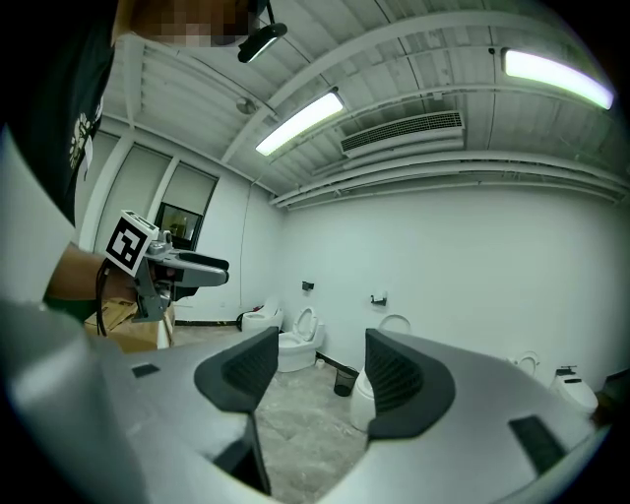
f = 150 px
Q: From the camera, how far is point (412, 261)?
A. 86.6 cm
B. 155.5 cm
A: B
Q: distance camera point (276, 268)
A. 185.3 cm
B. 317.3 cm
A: B
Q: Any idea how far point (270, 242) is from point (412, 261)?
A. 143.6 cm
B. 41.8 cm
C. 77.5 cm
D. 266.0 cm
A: D
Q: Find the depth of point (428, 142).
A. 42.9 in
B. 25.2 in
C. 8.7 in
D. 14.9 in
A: A
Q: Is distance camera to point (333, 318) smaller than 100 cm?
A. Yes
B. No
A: B
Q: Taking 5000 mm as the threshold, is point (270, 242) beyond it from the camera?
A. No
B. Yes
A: A
